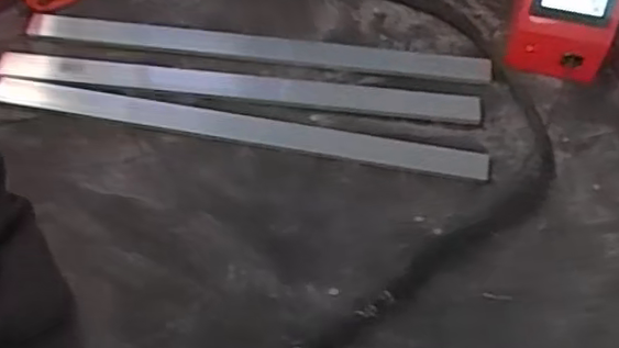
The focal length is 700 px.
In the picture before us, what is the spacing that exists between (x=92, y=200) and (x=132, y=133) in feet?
0.675

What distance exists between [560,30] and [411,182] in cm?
57.7

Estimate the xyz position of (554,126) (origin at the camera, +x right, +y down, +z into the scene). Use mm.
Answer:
(644, -124, 1822)

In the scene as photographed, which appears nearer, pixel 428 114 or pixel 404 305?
pixel 404 305

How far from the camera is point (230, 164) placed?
1749 millimetres

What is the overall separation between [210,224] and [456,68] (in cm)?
79.5

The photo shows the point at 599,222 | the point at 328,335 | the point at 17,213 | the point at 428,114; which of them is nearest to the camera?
the point at 17,213

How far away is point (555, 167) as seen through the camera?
1.758 meters

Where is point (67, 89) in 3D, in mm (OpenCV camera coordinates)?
(-628, -220, 1816)

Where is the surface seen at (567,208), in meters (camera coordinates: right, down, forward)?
(0.630, 0.083, 1.688)

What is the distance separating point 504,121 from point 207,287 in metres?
0.877

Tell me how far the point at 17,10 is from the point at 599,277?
1638 mm

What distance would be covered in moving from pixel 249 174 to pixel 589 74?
0.954m

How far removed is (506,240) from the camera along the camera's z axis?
1.644m

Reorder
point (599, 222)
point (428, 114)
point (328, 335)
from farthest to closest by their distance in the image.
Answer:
point (428, 114), point (599, 222), point (328, 335)

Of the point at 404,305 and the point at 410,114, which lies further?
the point at 410,114

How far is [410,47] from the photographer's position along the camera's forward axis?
192.3 cm

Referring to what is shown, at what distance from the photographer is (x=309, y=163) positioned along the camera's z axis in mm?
1756

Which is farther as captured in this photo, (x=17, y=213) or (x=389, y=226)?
(x=389, y=226)

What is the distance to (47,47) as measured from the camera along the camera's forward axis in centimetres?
187.4

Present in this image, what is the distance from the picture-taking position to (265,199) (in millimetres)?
1706

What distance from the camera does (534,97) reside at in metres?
1.861

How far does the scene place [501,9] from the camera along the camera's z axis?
2004 millimetres
